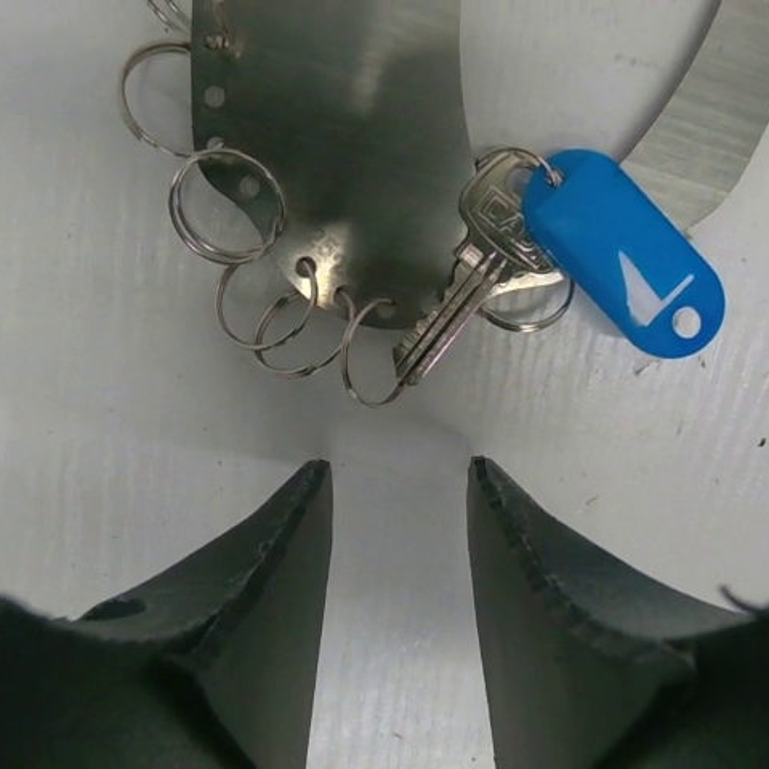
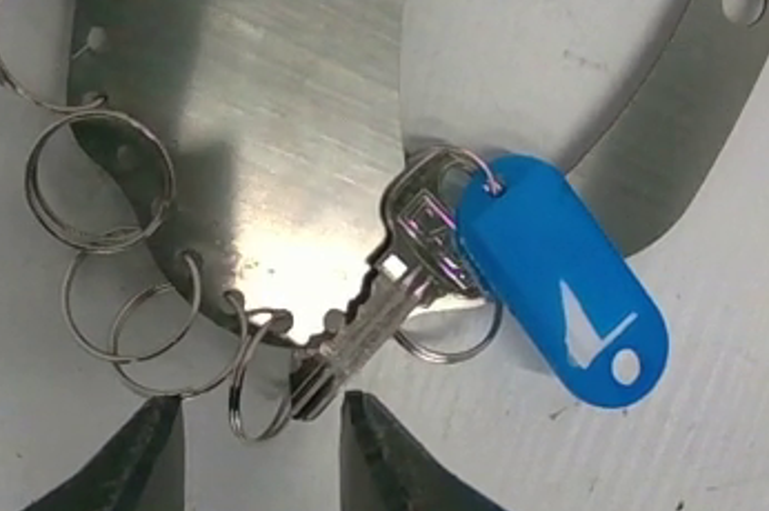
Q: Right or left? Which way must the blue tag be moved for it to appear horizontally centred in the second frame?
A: left
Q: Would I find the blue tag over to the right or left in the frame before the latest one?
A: right
